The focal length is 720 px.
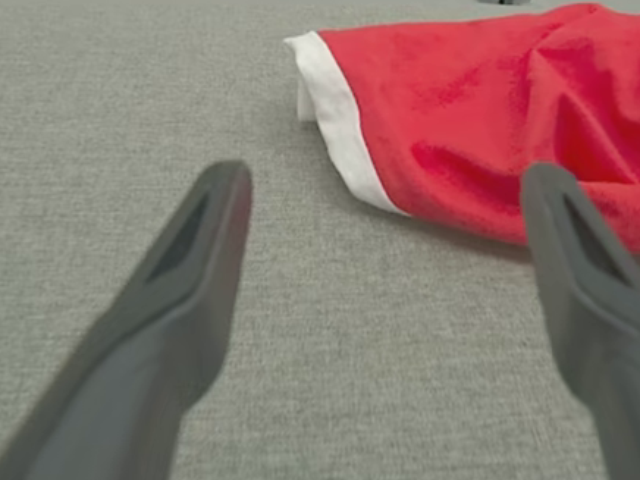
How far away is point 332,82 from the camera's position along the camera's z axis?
0.799ft

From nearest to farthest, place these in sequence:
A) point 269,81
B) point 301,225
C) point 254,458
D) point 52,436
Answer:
point 52,436 → point 254,458 → point 301,225 → point 269,81

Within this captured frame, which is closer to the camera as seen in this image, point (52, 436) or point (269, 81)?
point (52, 436)

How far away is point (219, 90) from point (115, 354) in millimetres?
241

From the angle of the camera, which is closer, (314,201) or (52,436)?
(52,436)

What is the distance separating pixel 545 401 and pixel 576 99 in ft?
0.318

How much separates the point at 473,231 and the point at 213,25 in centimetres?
19.5

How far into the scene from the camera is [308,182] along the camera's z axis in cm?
25.9

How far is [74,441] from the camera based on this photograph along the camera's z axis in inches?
2.75

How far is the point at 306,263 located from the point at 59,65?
0.160 m

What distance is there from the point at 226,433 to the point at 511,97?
0.471 ft

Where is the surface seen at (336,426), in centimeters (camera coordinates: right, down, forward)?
(0.5, 4.7, 19.2)

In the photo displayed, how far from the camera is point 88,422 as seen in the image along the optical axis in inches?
2.81

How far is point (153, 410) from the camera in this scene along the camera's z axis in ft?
0.248

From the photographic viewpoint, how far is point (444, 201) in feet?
0.738

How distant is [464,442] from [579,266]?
119 mm

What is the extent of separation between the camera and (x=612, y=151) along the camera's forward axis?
0.229 metres

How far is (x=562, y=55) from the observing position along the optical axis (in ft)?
0.813

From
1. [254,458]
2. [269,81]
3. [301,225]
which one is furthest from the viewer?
[269,81]

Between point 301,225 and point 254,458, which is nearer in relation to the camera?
point 254,458

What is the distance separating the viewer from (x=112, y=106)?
0.290 meters

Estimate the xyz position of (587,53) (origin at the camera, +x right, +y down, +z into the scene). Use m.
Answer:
(0.096, -0.066, 0.243)

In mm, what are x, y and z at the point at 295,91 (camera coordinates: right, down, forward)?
(-10, -63, 305)
